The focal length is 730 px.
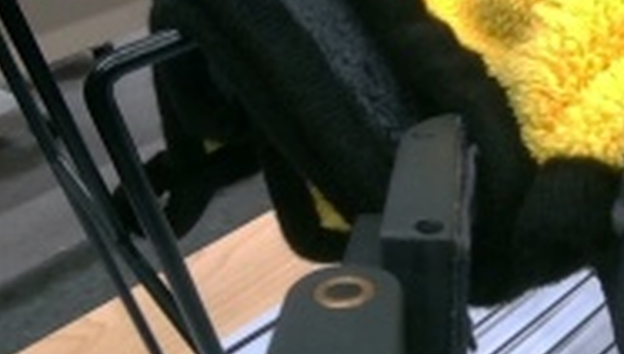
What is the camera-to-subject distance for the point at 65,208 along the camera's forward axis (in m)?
1.583

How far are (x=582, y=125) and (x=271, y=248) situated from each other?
412mm

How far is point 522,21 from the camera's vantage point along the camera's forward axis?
3.80 inches

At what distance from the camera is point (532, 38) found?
9.5 centimetres

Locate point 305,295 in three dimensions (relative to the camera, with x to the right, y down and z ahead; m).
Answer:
(0.000, 0.011, 0.068)

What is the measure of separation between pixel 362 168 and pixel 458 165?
0.69 inches

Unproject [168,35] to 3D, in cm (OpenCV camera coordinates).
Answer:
(-2.3, -2.3, 12.4)

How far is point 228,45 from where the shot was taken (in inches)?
4.24

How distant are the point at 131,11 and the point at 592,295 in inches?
47.29

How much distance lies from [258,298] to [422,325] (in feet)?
1.281

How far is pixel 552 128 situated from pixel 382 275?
0.037 metres

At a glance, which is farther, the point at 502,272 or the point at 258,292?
the point at 258,292

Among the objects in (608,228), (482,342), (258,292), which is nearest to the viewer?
(608,228)

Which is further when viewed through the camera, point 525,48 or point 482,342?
point 482,342

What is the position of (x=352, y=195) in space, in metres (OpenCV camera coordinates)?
(0.006, 0.002, 0.102)

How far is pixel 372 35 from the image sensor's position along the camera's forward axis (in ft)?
0.349

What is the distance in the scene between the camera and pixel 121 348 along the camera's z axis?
17.91 inches

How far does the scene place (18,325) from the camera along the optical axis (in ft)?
4.458

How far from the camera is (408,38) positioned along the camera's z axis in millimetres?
103

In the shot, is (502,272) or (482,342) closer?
(502,272)

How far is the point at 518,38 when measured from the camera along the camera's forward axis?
0.320 ft

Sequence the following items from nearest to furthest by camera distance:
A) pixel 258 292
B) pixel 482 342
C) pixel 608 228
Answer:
pixel 608 228 < pixel 482 342 < pixel 258 292

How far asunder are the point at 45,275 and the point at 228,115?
4.583 ft
